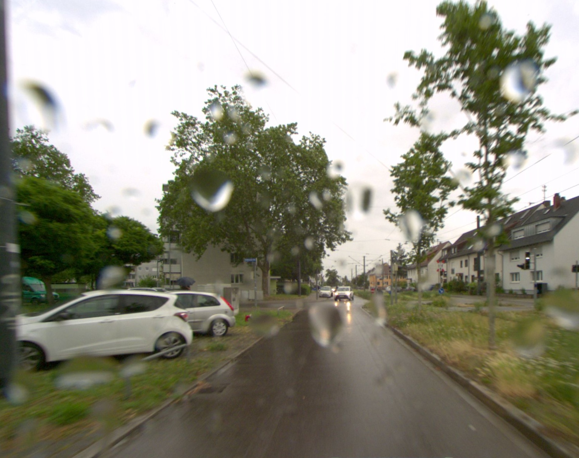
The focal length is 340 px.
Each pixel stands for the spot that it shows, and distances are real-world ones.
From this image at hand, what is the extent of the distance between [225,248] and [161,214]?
714cm

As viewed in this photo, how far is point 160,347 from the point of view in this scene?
7.26 meters

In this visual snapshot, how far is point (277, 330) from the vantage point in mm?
12883

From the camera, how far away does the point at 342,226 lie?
3887 cm

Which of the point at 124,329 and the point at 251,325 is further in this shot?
the point at 251,325

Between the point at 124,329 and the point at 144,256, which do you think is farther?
the point at 144,256

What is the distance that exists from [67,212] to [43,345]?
6.76m

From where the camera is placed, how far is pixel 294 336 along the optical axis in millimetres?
10899

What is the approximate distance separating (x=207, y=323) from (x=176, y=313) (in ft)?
9.17

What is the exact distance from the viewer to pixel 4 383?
463 cm

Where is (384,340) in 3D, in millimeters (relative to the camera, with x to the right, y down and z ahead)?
(2856, 3292, 9362)

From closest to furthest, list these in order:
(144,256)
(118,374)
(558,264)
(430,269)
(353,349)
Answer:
(118,374) → (353,349) → (144,256) → (558,264) → (430,269)

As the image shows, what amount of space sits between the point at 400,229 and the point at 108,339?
1005 centimetres

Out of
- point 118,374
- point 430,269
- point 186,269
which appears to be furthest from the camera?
point 430,269

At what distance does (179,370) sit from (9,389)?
245 centimetres

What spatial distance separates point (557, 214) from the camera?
3611cm

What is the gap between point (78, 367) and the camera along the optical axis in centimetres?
720

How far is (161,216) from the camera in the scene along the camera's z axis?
37.8 metres

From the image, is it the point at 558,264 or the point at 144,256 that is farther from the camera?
the point at 558,264

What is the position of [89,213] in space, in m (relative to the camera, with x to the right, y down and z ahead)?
(-6.95, -0.40, 13.36)

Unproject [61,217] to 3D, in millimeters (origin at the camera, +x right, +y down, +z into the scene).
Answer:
(-7167, -215, 12133)

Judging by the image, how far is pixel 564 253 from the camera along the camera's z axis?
31557 mm

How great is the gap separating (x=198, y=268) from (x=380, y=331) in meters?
34.9
